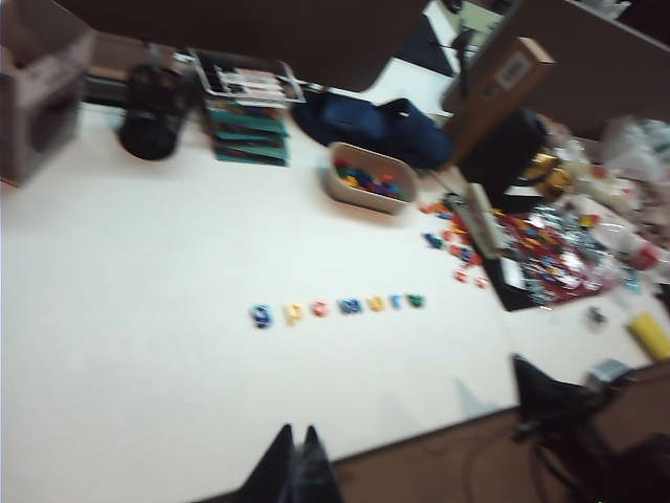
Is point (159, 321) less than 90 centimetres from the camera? Yes.
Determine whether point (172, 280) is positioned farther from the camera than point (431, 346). No.
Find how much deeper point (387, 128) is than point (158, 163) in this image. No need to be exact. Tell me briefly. The distance from the camera to point (387, 128) exceeds that to point (158, 163) by 20 centimetres.
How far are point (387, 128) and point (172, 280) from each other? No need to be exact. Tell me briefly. In the real scene, point (387, 128) and point (172, 280) are separated by 50 centimetres, point to point.
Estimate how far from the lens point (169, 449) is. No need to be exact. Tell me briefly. Point (169, 449) sits 49 centimetres from the camera.
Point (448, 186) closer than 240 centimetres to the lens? Yes.
